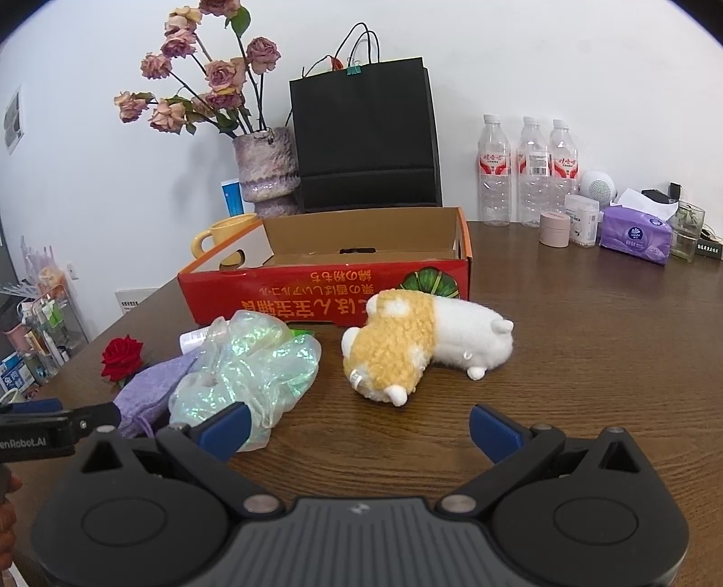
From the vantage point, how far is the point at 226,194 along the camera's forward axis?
67.5 centimetres

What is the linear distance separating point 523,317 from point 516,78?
52.1cm

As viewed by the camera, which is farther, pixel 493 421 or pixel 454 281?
pixel 454 281

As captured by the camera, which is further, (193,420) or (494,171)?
(494,171)

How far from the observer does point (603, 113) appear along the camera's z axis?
0.447 meters

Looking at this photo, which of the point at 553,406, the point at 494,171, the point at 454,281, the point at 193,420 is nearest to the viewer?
the point at 193,420

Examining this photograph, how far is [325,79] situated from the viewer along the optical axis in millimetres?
481

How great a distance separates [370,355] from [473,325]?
0.083 metres

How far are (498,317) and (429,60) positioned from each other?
0.584 meters

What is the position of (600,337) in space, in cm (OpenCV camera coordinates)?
(23.5, 1.2, 27.0)

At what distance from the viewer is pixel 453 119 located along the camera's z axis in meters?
0.563

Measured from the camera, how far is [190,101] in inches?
20.75

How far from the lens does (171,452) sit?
0.227ft

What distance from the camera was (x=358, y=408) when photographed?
24.3 cm

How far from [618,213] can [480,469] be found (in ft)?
1.728

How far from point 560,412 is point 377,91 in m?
0.540

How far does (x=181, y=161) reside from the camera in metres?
0.759

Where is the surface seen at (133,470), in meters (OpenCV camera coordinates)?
(-0.051, 0.033, 0.057)

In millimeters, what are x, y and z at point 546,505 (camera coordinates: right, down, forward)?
(35, 34, 50)

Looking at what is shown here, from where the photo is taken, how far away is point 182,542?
1.59 inches

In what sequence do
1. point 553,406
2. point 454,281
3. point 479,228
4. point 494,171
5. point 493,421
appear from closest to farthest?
1. point 493,421
2. point 553,406
3. point 454,281
4. point 494,171
5. point 479,228

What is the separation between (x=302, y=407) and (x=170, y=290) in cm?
43.3

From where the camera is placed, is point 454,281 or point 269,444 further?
point 454,281
